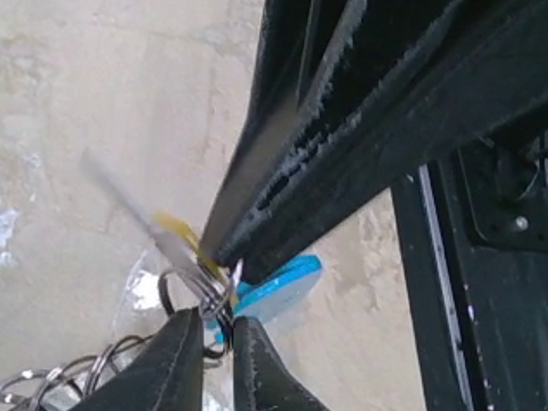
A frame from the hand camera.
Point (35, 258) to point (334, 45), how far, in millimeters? 245 millimeters
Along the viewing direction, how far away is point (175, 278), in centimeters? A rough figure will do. 33 centimeters
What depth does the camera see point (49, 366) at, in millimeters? 286 millimeters
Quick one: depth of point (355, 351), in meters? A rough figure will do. 0.36 meters
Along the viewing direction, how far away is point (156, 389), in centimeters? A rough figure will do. 10 centimeters
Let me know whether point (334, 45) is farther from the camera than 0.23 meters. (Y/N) N
